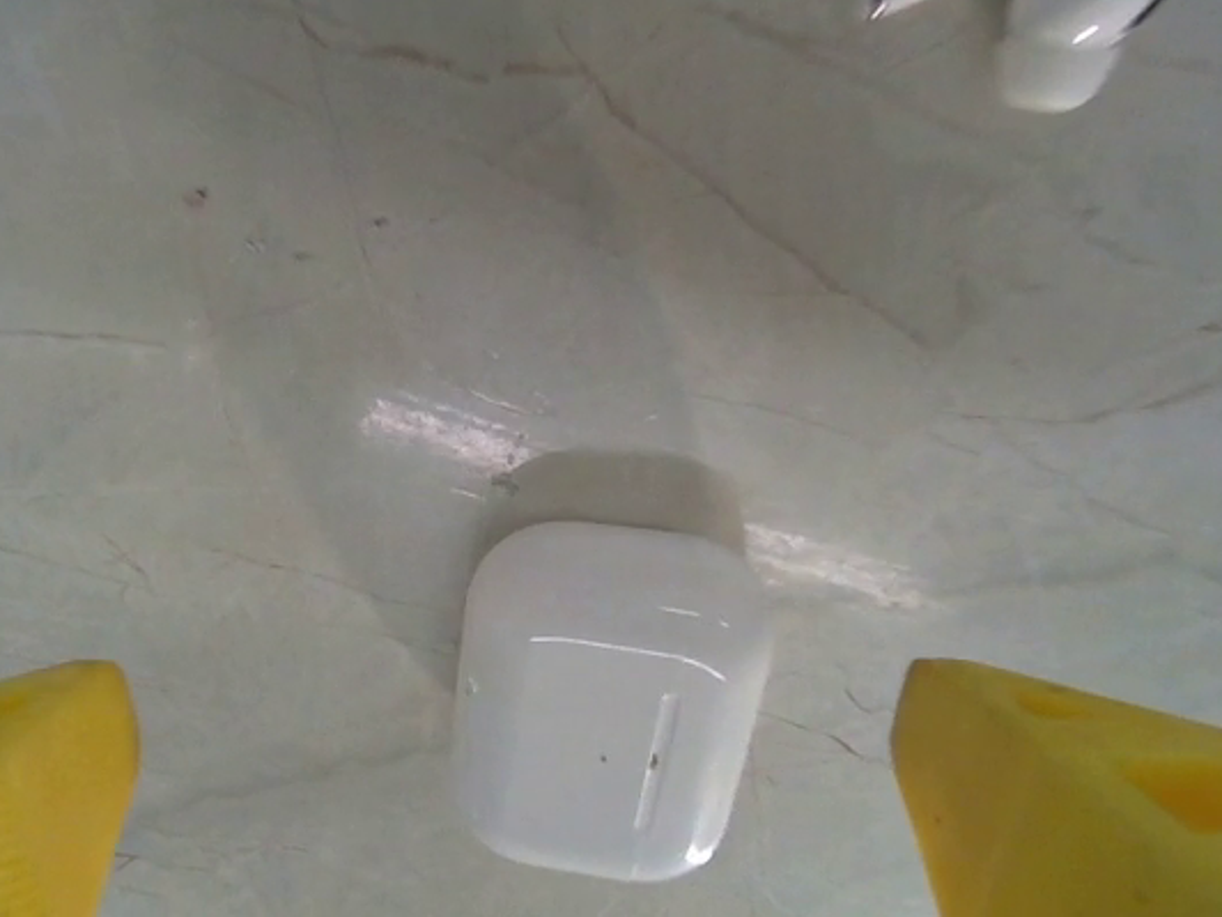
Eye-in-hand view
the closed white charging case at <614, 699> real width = 0.044m
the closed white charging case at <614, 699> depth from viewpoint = 0.126m
